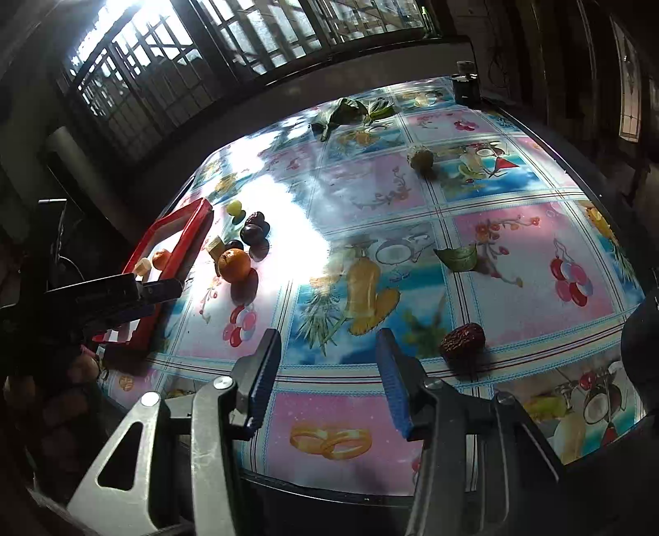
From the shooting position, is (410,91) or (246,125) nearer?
(410,91)

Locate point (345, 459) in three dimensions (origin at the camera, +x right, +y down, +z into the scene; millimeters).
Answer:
(11, 111, 121)

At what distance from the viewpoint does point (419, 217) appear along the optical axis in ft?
0.73

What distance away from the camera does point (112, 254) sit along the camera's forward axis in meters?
1.38

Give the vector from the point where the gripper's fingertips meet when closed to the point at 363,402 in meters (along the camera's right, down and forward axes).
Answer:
(0.022, 0.044, 0.013)

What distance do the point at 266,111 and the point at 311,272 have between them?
4.504 feet

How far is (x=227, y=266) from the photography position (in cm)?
24.5

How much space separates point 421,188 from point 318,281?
0.488 feet

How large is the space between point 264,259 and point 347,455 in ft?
0.69

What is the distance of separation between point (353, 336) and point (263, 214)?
229 mm

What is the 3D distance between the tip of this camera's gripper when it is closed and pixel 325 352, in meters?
0.05

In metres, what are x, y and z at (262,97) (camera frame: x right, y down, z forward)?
(-0.359, -0.974, 1.146)

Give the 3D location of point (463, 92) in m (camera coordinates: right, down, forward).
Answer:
(0.258, -0.339, 0.336)

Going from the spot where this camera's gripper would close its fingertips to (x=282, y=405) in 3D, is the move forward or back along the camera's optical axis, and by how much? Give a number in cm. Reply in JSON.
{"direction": "forward", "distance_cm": 2.9}

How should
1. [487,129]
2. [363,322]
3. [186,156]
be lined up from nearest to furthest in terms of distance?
[363,322] < [487,129] < [186,156]

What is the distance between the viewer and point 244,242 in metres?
0.29

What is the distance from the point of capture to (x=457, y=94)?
353 millimetres

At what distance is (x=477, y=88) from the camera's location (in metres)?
0.32

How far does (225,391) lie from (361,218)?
0.22 meters

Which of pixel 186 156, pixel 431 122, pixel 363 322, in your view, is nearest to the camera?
pixel 363 322

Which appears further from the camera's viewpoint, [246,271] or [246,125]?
[246,125]

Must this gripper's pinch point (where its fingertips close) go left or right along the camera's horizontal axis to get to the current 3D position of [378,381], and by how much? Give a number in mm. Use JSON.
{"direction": "right", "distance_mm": 32}

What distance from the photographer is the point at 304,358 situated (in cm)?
17.8

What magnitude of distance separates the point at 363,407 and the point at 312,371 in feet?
0.15

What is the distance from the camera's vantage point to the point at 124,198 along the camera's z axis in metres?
1.54

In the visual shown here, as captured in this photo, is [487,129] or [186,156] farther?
[186,156]

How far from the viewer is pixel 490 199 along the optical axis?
20.1 centimetres
